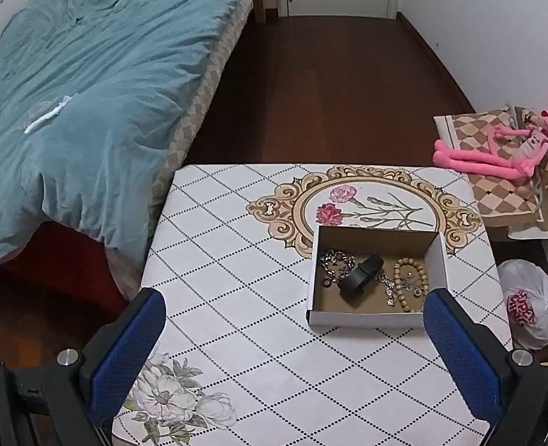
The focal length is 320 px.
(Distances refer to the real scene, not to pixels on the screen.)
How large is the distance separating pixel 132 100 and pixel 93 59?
16.71 inches

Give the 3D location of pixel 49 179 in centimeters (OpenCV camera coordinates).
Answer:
(-34.9, -5.9, 39.3)

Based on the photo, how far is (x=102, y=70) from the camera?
0.643 meters

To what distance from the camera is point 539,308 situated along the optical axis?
1.941 ft

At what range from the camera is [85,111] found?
0.452 meters

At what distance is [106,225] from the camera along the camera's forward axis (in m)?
0.440

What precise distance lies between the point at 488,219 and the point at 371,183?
1.542ft

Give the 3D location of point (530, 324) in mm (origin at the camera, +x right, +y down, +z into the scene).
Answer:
(667, 288, 595)

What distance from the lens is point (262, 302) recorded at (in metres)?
0.437

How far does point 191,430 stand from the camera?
33.9 centimetres

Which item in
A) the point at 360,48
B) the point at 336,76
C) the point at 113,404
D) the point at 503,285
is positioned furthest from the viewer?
the point at 360,48

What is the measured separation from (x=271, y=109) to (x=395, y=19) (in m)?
1.551

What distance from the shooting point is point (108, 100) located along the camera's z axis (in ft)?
1.577

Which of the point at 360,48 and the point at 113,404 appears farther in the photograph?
the point at 360,48

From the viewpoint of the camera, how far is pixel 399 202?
0.510 m

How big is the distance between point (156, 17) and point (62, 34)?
698 millimetres

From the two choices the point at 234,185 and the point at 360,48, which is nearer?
the point at 234,185

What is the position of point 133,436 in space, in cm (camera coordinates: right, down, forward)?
(-19.7, 29.7, 33.0)

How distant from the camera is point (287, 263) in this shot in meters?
0.468

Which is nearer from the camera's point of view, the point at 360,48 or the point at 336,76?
the point at 336,76

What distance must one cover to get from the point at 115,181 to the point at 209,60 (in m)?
0.544

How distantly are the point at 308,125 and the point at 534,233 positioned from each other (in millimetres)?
979

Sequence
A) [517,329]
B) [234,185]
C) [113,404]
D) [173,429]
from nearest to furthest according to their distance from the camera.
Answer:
[113,404]
[173,429]
[234,185]
[517,329]
